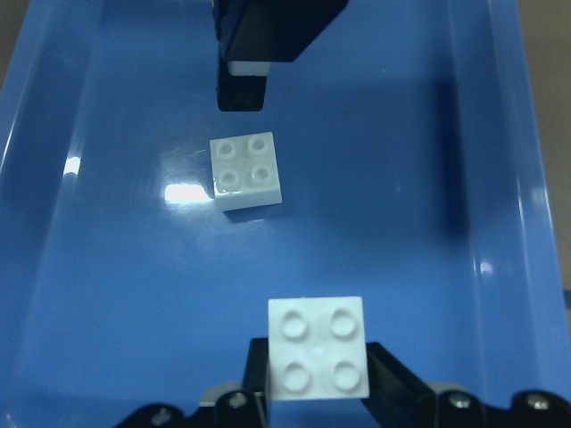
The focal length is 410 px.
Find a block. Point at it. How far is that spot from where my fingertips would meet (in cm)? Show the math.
Where the fingertips would meet: at (317, 363), depth ≈ 16.0 cm
Block: at (316, 336), depth ≈ 13.6 cm
Forward = object depth - fingertip depth = 13.6 - 16.0 = -2.4 cm
Right of the fingertips ≈ -0.2 cm
Down from the fingertips ≈ -1.8 cm
Straight-line distance = √(forward² + right² + down²) = √((-2.4)² + (-0.2)² + (-1.8)²) = 3.0 cm
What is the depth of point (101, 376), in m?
0.192
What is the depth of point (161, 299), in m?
0.202
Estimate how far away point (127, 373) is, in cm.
19.2
